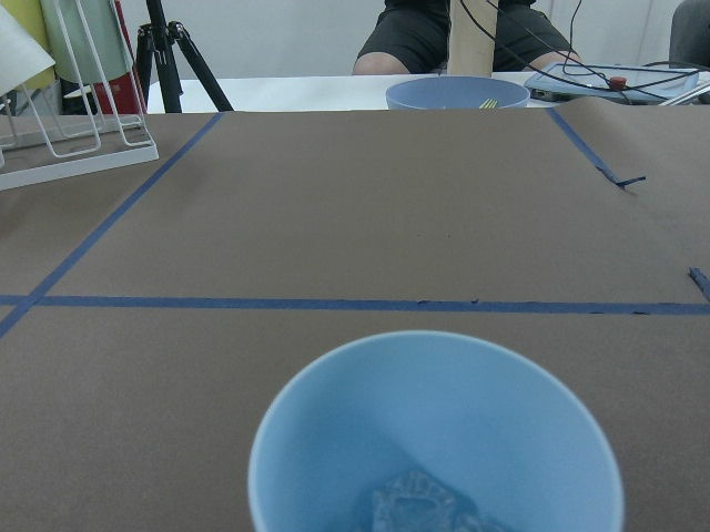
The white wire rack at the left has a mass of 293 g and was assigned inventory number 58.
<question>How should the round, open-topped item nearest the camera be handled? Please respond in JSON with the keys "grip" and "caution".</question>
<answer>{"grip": "Grasp the rim or wall gently and keep the item upright.", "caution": "Avoid tilting it, so that the contents do not fall out."}</answer>
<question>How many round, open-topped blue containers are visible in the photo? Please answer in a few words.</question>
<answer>Two containers.</answer>
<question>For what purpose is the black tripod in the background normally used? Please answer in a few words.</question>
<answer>Supporting a camera or similar equipment.</answer>
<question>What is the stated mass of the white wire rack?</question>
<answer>The stated mass of the white wire rack is 293 g.</answer>
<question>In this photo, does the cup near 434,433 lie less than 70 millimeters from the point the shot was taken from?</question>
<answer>no</answer>
